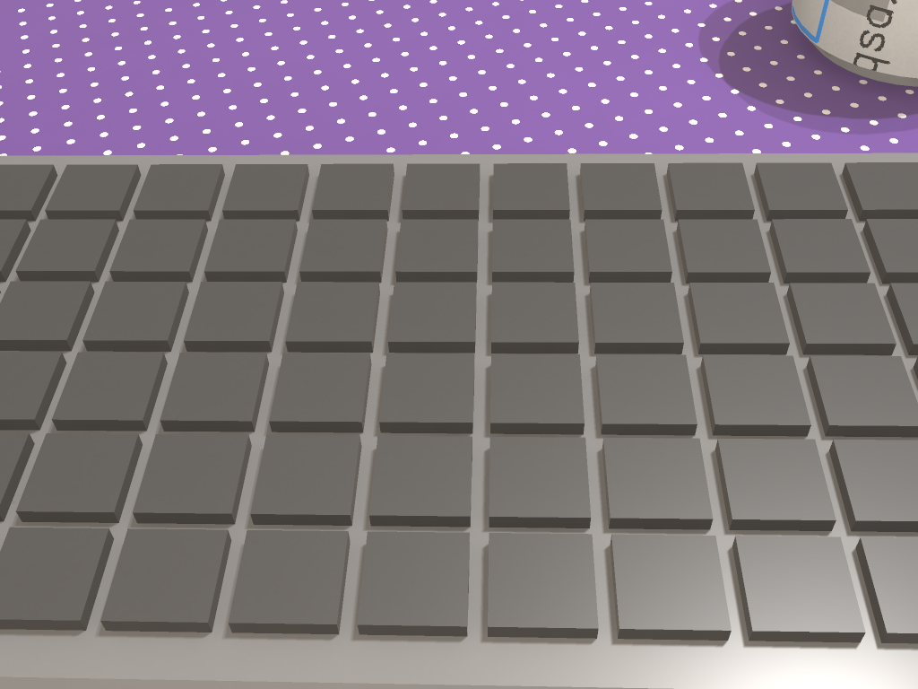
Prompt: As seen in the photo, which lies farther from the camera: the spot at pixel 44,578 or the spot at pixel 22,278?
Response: The spot at pixel 22,278.

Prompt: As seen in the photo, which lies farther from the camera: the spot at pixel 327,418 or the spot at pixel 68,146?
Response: The spot at pixel 68,146.

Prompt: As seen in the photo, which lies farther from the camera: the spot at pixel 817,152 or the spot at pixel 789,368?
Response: The spot at pixel 817,152.

